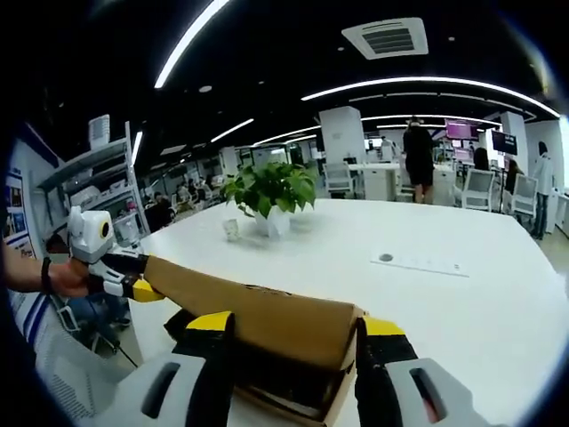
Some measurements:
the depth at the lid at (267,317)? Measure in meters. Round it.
0.10 m.
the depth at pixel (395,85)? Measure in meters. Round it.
3.12 m.
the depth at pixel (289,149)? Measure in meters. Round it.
5.55 m.
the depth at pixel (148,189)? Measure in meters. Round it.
4.69 m.
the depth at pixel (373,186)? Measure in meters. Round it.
2.90 m.
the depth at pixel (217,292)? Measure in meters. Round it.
0.13 m.
